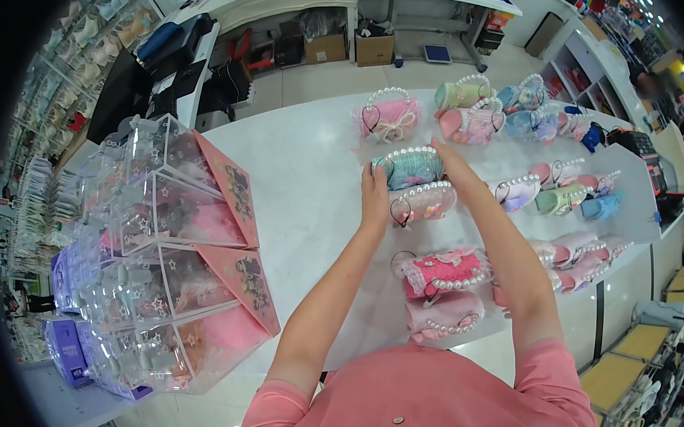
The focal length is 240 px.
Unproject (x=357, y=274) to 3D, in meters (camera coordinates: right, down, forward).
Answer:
(0.024, 0.099, 0.386)

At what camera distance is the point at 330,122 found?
0.58 m

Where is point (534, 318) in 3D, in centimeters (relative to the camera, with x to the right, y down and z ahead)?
(26.0, 14.0, 23.1)

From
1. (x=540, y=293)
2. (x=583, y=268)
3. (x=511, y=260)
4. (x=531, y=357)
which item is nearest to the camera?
(x=531, y=357)

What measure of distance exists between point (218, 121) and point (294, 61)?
3.320 ft

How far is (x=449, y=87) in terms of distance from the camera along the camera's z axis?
1.632 feet

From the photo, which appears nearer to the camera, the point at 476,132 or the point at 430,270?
the point at 430,270

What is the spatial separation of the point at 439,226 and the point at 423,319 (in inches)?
8.87

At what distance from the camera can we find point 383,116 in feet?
1.62

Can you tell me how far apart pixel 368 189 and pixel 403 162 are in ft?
0.29

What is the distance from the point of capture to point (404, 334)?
0.50 metres

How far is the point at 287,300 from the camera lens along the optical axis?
1.713 ft

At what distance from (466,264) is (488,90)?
1.488 ft

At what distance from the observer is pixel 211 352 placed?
10.73 inches

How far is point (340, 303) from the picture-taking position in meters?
0.36

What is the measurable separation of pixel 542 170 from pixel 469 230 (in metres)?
0.27

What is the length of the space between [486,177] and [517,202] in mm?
142

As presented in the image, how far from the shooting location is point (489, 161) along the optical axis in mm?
564

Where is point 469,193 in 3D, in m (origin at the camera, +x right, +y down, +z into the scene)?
(0.222, -0.038, 0.385)

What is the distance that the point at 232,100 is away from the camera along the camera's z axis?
171.5cm

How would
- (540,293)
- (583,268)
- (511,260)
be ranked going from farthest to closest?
(583,268) > (511,260) > (540,293)

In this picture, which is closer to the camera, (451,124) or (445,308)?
(445,308)
